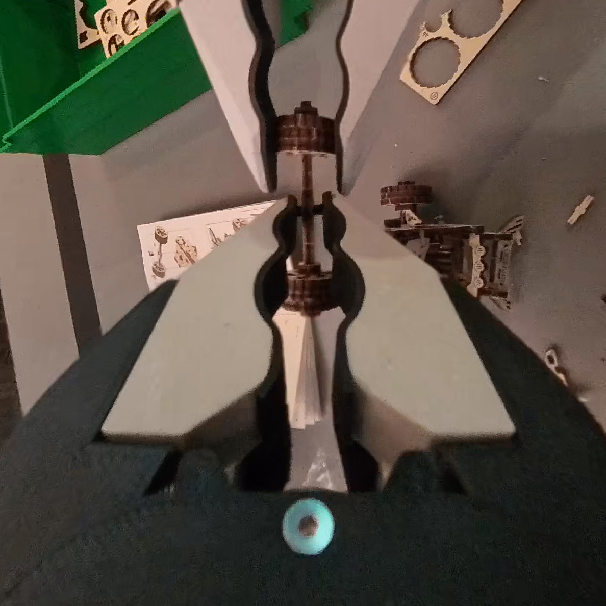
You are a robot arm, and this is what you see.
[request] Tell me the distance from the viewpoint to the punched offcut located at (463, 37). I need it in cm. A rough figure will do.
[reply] around 23 centimetres
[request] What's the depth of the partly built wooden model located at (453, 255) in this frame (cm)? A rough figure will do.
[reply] around 22 centimetres
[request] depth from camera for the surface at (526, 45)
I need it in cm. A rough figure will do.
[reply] around 22 centimetres
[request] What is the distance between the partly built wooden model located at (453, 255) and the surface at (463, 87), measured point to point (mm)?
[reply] around 115 millimetres
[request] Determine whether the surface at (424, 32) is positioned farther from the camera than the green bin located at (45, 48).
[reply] no
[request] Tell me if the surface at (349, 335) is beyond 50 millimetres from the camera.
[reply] yes
